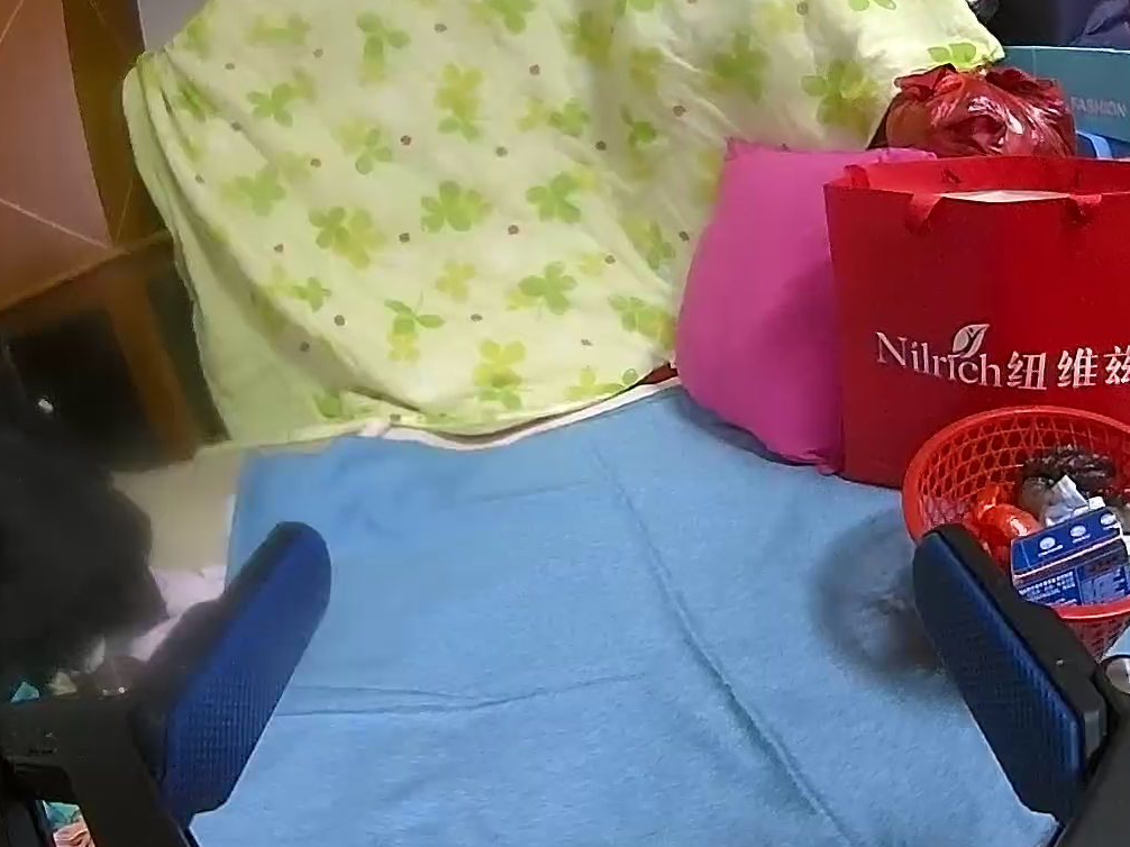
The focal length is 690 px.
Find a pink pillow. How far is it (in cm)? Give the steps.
Location: (758, 307)
Opposite edges: (744, 429), (828, 152)
Apparent size = sqrt((828 - 744)^2 + (429 - 152)^2) = 289 px
Real size: about 35.9 cm
Distance from the camera = focal length * real size / apparent size = 690 * 35.9 / 289 = 85.7 cm
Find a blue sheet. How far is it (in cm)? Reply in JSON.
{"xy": [620, 728], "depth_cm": 47.4}
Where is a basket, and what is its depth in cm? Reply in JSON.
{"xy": [983, 449], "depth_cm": 52.5}
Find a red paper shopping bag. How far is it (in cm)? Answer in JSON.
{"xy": [989, 282], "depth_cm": 49.9}
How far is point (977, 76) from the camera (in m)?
0.67
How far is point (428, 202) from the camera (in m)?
1.20
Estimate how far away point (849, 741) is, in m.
0.41
